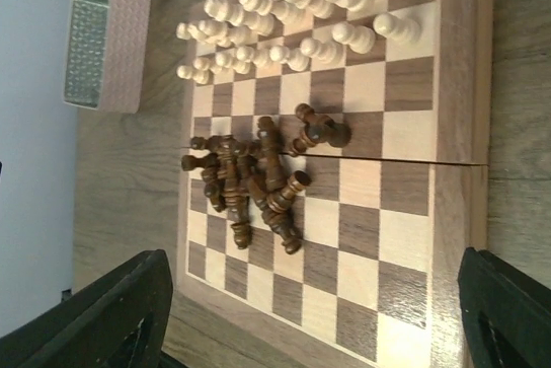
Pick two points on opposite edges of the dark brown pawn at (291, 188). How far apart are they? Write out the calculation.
True span ≈ 3.4 cm
Opposite edges: (271, 209), (306, 174)
Span in pixels = √((306 − 271)² + (209 − 174)²) = 49 px
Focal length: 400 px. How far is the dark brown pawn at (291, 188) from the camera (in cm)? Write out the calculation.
Depth = focal length × true span ÷ span in pixels = 400 × 3.4 ÷ 49 = 27.8 cm
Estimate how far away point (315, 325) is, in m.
0.263
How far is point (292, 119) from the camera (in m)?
0.286
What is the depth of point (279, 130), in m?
0.295
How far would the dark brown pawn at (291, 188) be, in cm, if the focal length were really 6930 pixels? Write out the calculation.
Depth = focal length × true span ÷ span in pixels = 6930 × 3.4 ÷ 49 = 480.9 cm
